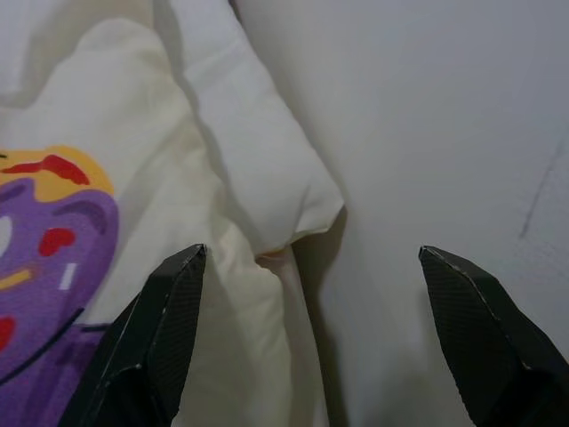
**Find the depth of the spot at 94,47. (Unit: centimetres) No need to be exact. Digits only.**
17

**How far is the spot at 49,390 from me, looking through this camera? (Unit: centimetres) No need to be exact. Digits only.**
10

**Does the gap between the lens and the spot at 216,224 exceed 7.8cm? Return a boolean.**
true

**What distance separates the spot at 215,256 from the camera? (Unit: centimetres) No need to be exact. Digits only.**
12

